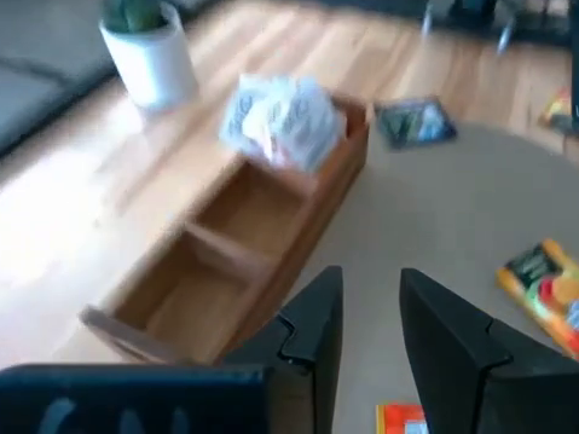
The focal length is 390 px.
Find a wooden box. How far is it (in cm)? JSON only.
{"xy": [198, 299], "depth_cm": 27.7}
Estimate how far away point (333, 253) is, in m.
0.312
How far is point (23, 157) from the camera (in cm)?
36.8
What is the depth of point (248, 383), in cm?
3.4
